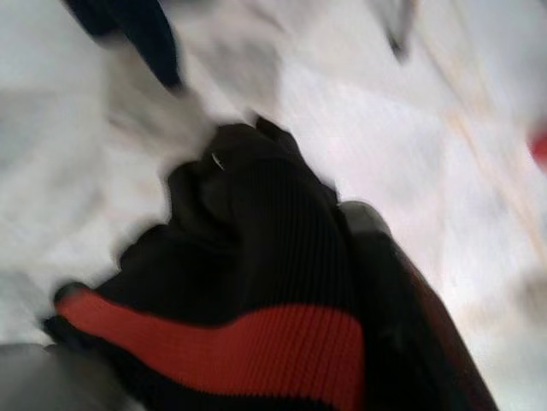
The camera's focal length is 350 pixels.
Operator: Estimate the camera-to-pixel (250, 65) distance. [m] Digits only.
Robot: 0.629
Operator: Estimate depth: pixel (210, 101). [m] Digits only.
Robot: 0.622
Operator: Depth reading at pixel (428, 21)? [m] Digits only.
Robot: 0.669
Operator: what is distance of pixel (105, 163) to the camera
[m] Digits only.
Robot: 0.605
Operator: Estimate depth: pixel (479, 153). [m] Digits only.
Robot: 0.689
